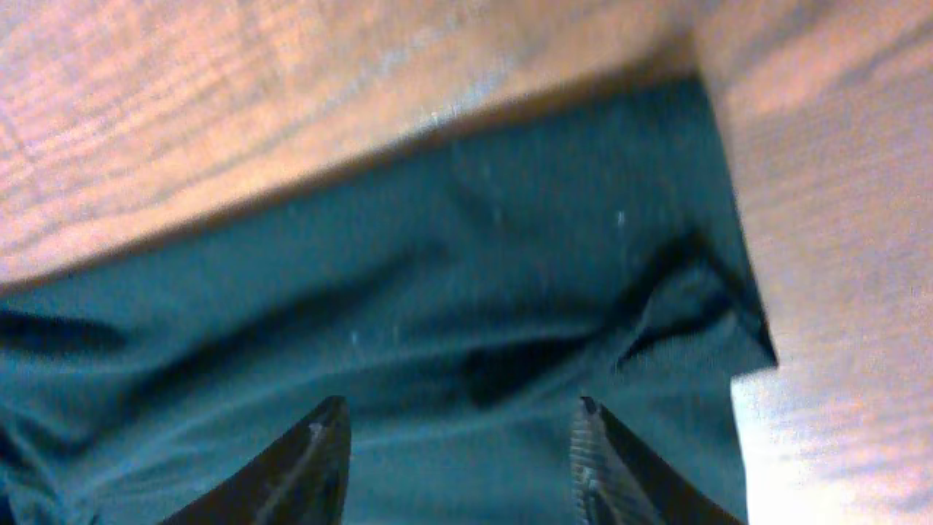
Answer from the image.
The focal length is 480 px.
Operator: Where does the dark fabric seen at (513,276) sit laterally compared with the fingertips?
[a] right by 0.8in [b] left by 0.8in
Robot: [a] right by 0.8in
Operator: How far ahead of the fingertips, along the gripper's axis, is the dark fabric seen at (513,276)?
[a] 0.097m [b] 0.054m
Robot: [a] 0.097m
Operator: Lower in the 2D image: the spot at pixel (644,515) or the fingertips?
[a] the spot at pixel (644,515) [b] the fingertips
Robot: [a] the spot at pixel (644,515)
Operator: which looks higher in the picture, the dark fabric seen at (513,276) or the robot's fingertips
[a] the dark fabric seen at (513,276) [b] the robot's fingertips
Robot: [a] the dark fabric seen at (513,276)
